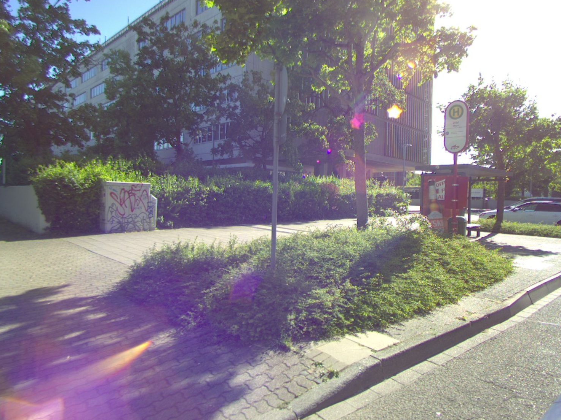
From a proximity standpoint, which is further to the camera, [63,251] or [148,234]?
[148,234]

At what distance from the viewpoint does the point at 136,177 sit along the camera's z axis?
529 inches

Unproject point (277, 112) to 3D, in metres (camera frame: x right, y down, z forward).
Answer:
(-0.04, -1.17, 4.67)

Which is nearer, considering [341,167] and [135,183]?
[135,183]

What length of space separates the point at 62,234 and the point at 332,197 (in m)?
13.2

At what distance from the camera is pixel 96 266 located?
6680mm

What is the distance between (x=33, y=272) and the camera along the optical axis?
6.17m

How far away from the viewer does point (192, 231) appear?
472 inches

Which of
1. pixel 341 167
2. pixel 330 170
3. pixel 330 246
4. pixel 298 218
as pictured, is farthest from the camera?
pixel 341 167

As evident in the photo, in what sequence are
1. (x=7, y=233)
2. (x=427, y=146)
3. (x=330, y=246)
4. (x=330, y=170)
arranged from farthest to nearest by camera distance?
(x=427, y=146) > (x=330, y=170) > (x=7, y=233) > (x=330, y=246)

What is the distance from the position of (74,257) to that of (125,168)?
7683 mm

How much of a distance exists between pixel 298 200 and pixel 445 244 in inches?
454

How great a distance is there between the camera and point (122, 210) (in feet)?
37.8

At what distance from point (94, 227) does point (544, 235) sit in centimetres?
1541

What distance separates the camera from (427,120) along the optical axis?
4640 cm

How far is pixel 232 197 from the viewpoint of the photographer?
1523cm

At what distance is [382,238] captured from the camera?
6117 millimetres

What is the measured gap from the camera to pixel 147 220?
1214cm

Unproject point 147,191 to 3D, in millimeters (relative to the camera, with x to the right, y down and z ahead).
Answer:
(-4277, -567, 12073)

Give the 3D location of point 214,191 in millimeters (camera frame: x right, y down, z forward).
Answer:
(-2554, -684, 14652)

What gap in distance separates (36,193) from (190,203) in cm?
494

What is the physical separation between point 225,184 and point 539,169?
1904 inches

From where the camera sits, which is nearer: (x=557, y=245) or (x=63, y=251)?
(x=63, y=251)
